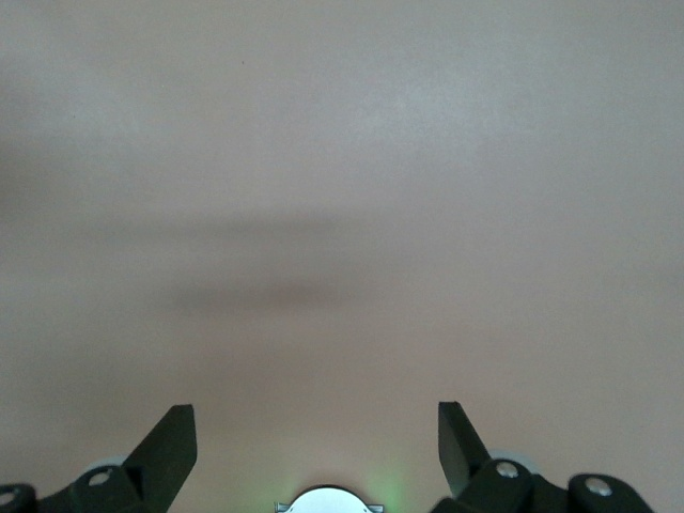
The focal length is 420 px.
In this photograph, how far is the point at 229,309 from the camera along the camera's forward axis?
0.632 meters

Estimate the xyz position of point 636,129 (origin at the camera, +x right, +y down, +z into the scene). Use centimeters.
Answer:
(39.0, -17.2, 54.8)

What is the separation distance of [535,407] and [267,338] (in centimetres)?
43.7

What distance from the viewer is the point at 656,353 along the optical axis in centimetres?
62.1

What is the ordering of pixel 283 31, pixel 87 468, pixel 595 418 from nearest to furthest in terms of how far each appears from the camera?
pixel 283 31 → pixel 595 418 → pixel 87 468

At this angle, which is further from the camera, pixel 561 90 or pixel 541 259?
pixel 541 259

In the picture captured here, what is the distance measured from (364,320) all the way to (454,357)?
152 millimetres

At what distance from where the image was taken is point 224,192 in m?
0.589

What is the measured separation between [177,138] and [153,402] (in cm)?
42.4

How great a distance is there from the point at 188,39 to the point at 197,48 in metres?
0.016

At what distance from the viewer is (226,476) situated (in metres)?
0.705

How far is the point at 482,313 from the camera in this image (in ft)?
2.029

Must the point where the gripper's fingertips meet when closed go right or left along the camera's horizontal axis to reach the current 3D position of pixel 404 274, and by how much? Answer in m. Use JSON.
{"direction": "right", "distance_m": 0.099}

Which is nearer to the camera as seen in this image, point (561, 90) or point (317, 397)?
point (561, 90)

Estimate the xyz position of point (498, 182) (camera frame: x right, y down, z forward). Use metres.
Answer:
(0.213, -0.105, 0.572)

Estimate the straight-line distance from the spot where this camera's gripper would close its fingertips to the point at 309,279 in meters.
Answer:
0.455

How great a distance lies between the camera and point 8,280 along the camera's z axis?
63.5 centimetres

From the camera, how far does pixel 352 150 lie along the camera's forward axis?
56.8cm

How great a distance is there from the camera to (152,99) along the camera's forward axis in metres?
0.562

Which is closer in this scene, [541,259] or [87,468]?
[541,259]

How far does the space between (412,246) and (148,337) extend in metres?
0.433

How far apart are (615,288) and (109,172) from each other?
753mm

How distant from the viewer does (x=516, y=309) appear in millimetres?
615

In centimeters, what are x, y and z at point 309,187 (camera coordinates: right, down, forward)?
(-5.0, -9.9, 58.3)

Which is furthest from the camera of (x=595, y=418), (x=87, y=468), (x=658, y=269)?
(x=87, y=468)

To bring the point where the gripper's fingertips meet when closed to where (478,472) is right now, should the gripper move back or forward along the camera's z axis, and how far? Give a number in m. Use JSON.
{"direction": "back", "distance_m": 0.057}

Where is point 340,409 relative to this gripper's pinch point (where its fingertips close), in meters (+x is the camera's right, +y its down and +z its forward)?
(0.004, 0.185, 0.503)
